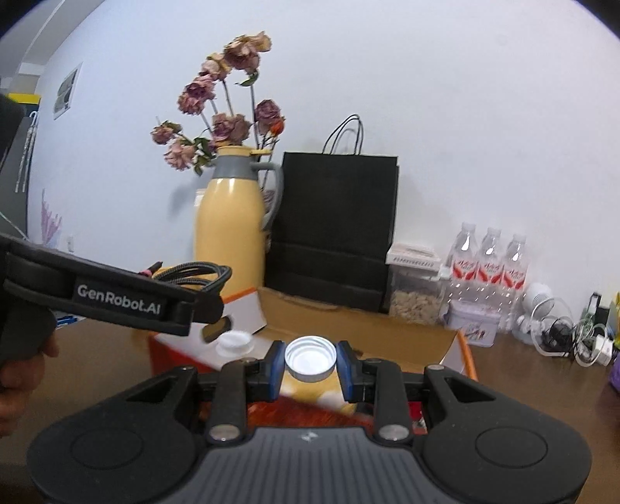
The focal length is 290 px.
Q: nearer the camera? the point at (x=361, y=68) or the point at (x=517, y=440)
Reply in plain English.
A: The point at (x=517, y=440) is closer to the camera.
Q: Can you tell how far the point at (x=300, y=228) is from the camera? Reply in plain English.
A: Close to 0.601 m.
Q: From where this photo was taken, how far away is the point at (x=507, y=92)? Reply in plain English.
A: Estimated at 0.456 m.
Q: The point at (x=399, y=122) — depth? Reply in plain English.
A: That's 0.576 m.
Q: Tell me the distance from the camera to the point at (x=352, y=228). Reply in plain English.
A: That's 0.556 m.
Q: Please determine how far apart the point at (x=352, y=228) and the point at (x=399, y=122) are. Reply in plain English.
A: Close to 0.294 m.
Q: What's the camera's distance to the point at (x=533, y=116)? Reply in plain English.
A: The camera is 0.447 m from the point at (x=533, y=116).
